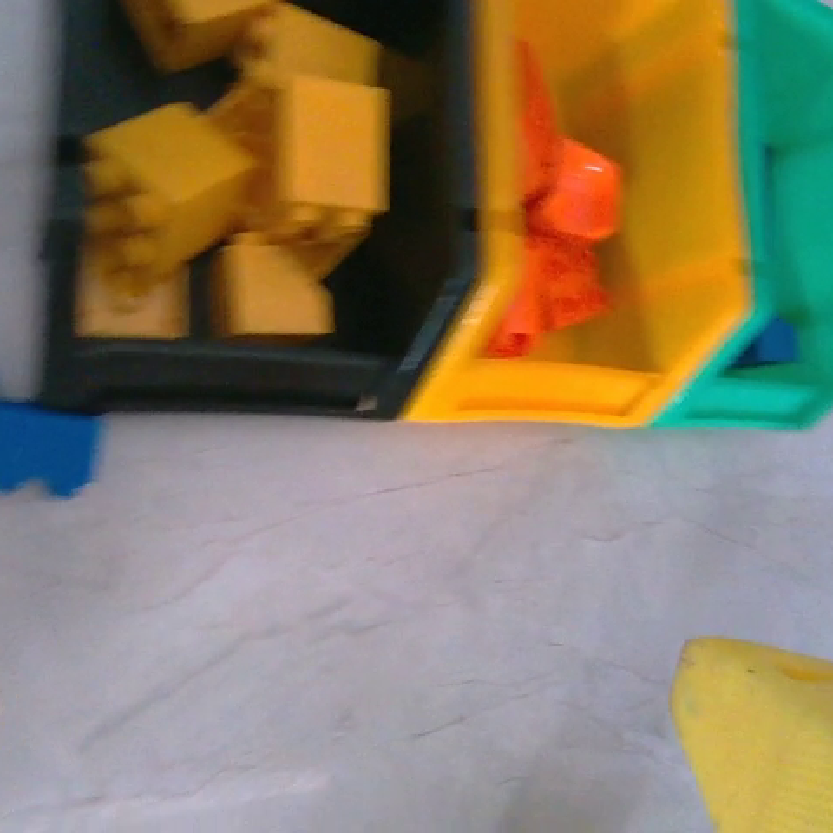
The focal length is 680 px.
(1) Does the black plastic bin at x=401, y=287 need to move down or up in the image so that it reaches the yellow-orange bin at x=641, y=70?
A: up
B: down
Solution: A
(2) Should a helper move the black plastic bin at x=401, y=287 left or right, as seen here, to put it in line with the gripper?
A: left
B: right
Solution: A
(3) Does the gripper undershoot the yellow-orange bin at x=641, y=70 with its fingertips when it advances 10 cm in its pointing direction?
A: Yes
B: No
Solution: A
